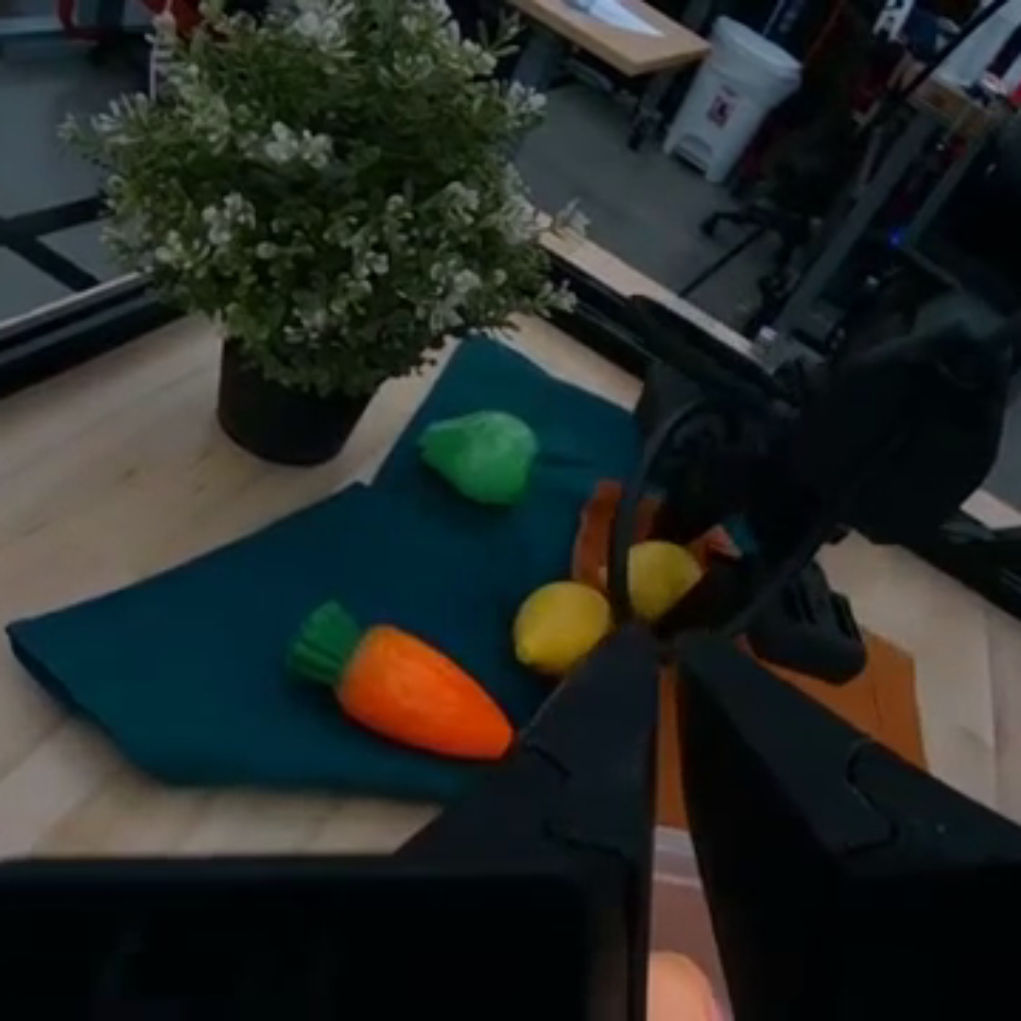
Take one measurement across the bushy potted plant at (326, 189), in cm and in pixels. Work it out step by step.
Actual size ≈ 15.4 cm
Endpoints: (161, 295), (501, 79)
Size in pixels = sqrt((501 - 161)^2 + (295 - 79)^2) = 403 px
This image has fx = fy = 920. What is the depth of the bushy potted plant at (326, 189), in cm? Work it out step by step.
Distance = focal length * actual size / size in pixels = 920 * 15.4 / 403 = 35.2 cm
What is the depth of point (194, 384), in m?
0.469
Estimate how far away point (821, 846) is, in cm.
6.0
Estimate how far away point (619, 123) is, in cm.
449.2
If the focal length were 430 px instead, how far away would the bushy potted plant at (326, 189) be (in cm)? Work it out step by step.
Distance = focal length * actual size / size in pixels = 430 * 15.4 / 403 = 16.4 cm
